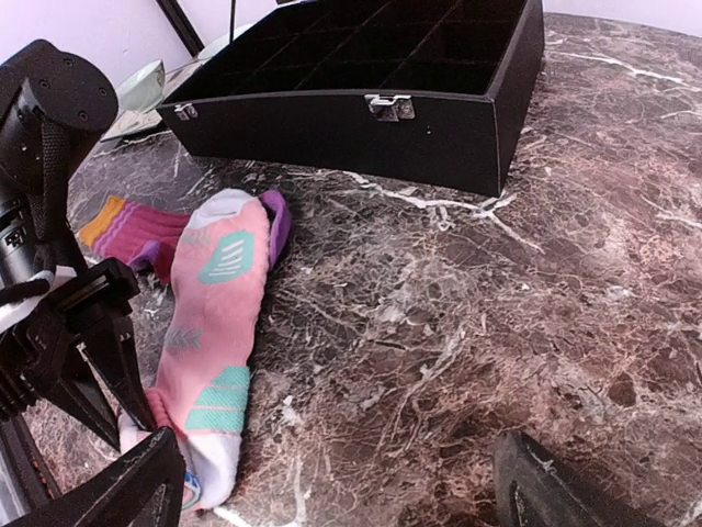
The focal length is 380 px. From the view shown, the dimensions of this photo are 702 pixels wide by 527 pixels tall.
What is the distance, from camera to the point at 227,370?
0.695ft

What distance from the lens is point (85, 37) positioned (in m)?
0.553

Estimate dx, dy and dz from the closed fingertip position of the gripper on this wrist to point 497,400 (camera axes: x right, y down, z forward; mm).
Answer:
(76, 15, 71)

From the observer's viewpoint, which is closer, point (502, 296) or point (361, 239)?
point (502, 296)

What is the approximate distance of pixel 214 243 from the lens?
0.265 m

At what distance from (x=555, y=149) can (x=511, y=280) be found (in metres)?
0.119

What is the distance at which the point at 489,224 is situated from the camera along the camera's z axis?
0.223 metres

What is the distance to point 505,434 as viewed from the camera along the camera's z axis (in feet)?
0.505

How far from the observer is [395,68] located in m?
0.280

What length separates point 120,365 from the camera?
0.576 feet

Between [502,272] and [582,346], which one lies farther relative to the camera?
[502,272]

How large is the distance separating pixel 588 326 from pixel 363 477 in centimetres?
13.9

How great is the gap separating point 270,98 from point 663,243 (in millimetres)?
288

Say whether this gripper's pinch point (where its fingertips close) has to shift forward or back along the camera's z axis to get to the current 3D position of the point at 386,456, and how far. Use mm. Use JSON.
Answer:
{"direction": "forward", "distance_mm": 74}

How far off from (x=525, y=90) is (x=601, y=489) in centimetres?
27.3

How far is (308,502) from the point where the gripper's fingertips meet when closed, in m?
0.101

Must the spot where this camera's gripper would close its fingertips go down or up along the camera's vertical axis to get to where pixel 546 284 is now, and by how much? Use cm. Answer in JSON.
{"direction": "up", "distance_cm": 4.0}

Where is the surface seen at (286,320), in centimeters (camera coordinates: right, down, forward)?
(-3.4, 3.5, 23.4)

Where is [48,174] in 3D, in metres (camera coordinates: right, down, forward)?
(-0.145, -0.045, 0.144)

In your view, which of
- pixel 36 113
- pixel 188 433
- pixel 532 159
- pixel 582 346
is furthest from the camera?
pixel 532 159

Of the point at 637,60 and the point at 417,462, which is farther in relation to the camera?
the point at 637,60

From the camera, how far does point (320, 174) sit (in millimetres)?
306

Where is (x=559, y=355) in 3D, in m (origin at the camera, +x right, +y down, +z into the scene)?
(0.111, 0.046, 0.165)

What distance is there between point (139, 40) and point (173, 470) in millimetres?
895

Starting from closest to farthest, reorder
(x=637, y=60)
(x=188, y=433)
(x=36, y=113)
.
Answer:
1. (x=36, y=113)
2. (x=188, y=433)
3. (x=637, y=60)

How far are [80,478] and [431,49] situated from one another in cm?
46.1

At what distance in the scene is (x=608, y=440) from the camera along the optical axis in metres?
0.132
